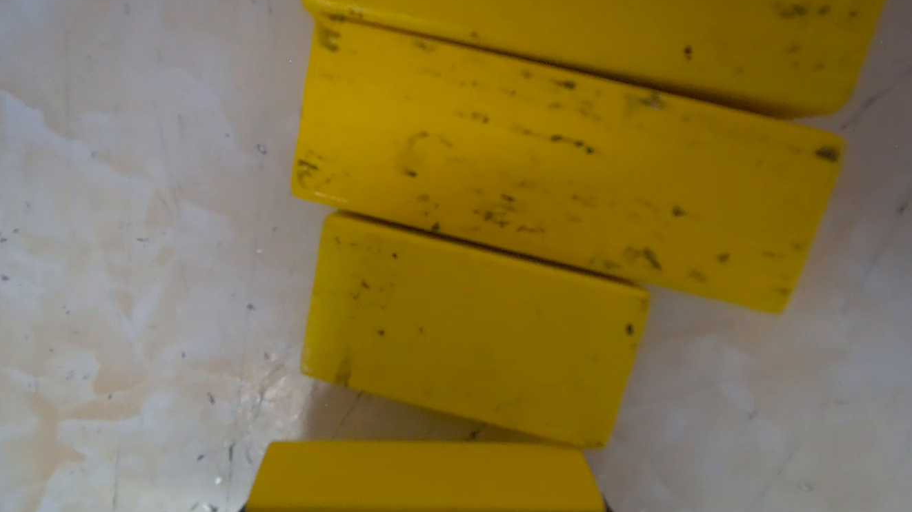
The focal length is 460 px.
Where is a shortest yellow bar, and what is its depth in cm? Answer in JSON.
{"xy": [470, 331], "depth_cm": 8.7}
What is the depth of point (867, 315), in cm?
9.4
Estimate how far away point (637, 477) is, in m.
0.104
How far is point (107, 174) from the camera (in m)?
0.102
